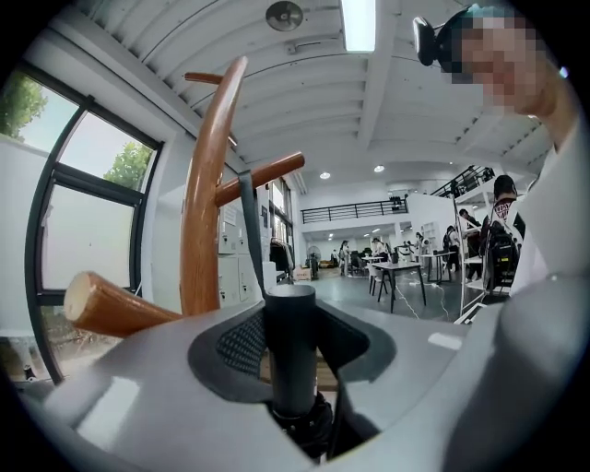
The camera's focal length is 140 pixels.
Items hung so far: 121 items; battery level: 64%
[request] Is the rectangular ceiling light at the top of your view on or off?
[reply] On
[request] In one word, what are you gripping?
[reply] Handle
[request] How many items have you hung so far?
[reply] 121 items
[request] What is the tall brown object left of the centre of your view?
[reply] It is a wooden stand with pegs sticking out of it.
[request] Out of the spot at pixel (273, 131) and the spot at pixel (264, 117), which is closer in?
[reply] The spot at pixel (264, 117).
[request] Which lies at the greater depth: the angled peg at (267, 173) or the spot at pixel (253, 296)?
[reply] The spot at pixel (253, 296).
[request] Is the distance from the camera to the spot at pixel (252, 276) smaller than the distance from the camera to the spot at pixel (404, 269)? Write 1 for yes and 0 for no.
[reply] 1
